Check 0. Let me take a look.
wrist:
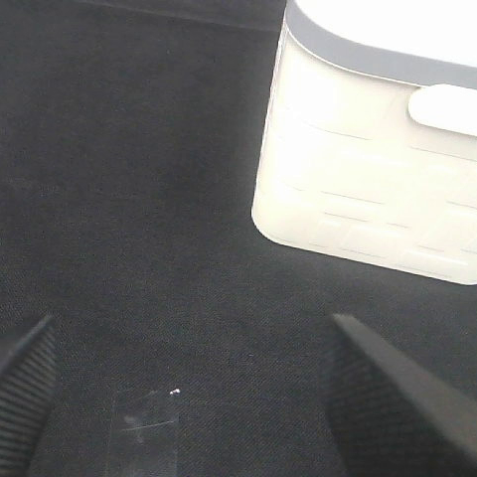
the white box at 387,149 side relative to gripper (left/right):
right
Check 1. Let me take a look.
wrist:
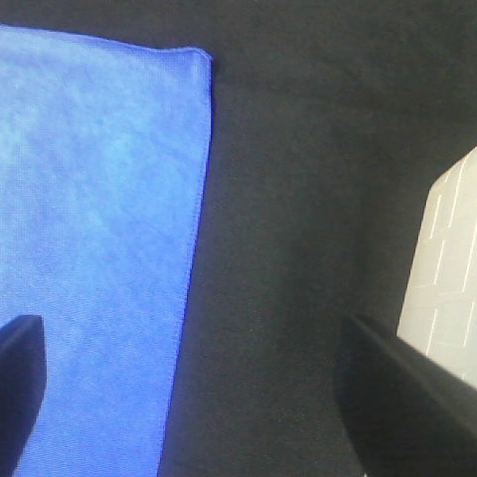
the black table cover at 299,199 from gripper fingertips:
0.322 m
